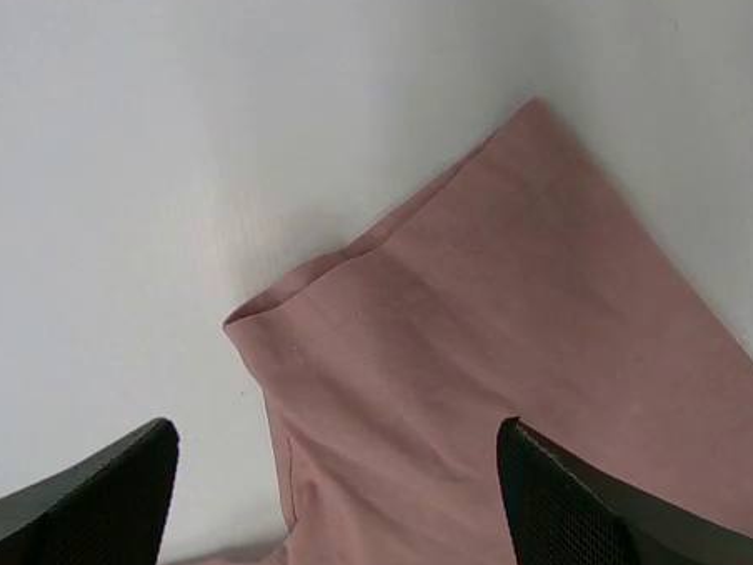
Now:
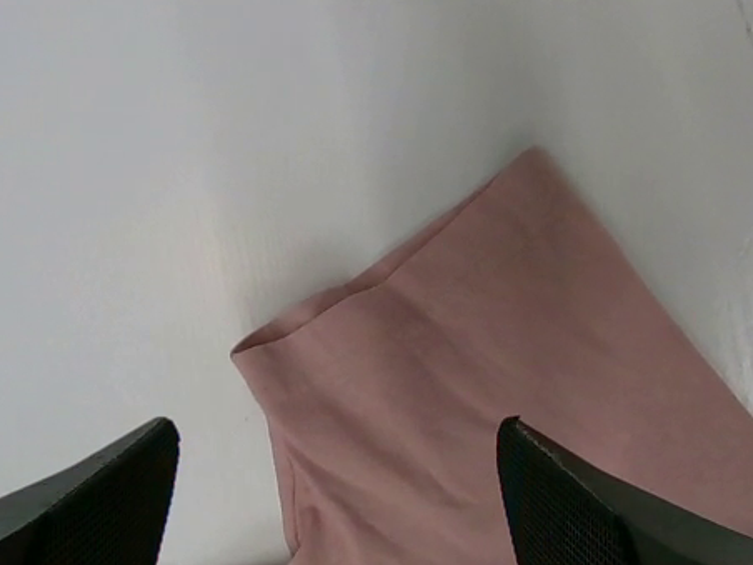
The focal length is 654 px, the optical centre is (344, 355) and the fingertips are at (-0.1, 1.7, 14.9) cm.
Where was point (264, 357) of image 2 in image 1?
[257, 328]
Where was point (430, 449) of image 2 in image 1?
[430, 421]
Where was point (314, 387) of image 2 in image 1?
[308, 358]
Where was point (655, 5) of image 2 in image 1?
out of view
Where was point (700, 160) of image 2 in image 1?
[717, 107]
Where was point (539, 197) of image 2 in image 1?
[543, 152]
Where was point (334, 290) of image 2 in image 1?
[328, 256]
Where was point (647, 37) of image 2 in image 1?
out of view
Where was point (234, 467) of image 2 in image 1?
[229, 443]
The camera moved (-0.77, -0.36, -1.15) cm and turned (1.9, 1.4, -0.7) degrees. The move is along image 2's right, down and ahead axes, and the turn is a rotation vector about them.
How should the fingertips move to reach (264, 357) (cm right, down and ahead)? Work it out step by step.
In image 1: (257, 328)
Lens distortion: small
With the camera's turn undone = (257, 328) rotated by (-1.9, -1.4, 0.7) degrees = (241, 348)
Shift in x = 241 - 264 = -23 px
Pixels from centre = 241 - 344 = -103 px
Depth = (focal length · move right - pixels from centre · move ahead) / shift = (654 · (-0.77) - (-103) · (-1.15)) / (-23) = (-503.58 - 118.45) / (-23) = -622.03 / (-23) = 27.0 cm
Right of the camera = (x - centre x) · depth / focal length = (264 - 344) · 27.0 / 654 = -3.3 cm
Down from the camera = (y - centre y) · depth / focal length = (357 - 355) · 27.0 / 654 = 0.1 cm
From the fingertips = (right, down, depth) - fingertips = (-3.3, 0.1, 27.0) - (-0.1, 1.7, 14.9) = (-3.2, -1.6, 12.1) cm
If I closed now, would that point be between the fingertips? no
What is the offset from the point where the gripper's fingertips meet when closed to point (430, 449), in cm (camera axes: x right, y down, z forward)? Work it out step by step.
In image 1: (430, 421)
Lens distortion: small
With the camera's turn undone = (430, 421) rotated by (-1.9, -1.4, 0.7) degrees = (413, 444)
Shift in x = 413 - 430 = -17 px
Pixels from centre = 413 - 344 = 69 px
Depth = (focal length · move right - pixels from centre · move ahead) / shift = (654 · (-0.77) - 69 · (-1.15)) / (-17) = (-503.58 - (-79.35)) / (-17) = -424.23 / (-17) = 25.0 cm
Right of the camera = (x - centre x) · depth / focal length = (430 - 344) · 25.0 / 654 = 3.3 cm
Down from the camera = (y - centre y) · depth / focal length = (449 - 355) · 25.0 / 654 = 3.6 cm
From the fingertips = (right, down, depth) - fingertips = (3.3, 3.6, 25.0) - (-0.1, 1.7, 14.9) = (3.4, 1.9, 10.1) cm
If I closed now, would that point be between the fingertips? no
